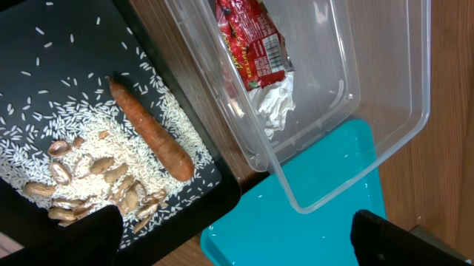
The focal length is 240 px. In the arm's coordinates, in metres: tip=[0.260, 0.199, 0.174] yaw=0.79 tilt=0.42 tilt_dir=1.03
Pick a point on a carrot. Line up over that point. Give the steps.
Carrot: pixel (170, 152)
Going straight down, the gripper lands at: (168, 109)
Error right in the picture ≈ -0.005 m
Error up in the picture ≈ -0.039 m
Picture right, in the arm's axes = (cos(yaw), sin(yaw)) = (cos(0.79), sin(0.79)) = (0.704, 0.710)
Picture up, in the arm's axes = (-sin(yaw), cos(yaw)) = (-0.710, 0.704)
Move = error right * picture right + error up * picture up = -0.005 * (0.704, 0.710) + (-0.039) * (-0.710, 0.704) = (0.024, -0.031) m
New position = tip + move = (0.260, 0.199) + (0.024, -0.031) = (0.284, 0.168) m
Distance to move = sqrt(0.024^2 + (-0.031)^2) = 0.039 m
Already lined up (within 0.02 m)? 0.039 >= 0.02, so no
